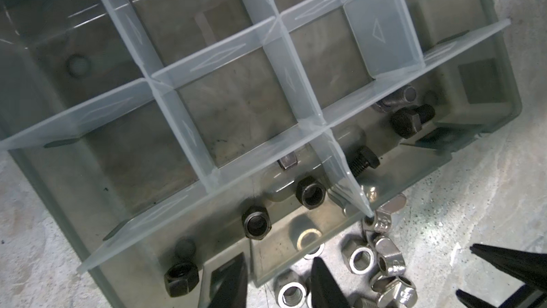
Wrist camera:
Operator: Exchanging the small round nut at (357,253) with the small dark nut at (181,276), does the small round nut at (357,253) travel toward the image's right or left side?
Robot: left
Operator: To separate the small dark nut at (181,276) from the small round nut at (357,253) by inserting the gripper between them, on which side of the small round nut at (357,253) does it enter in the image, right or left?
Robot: left
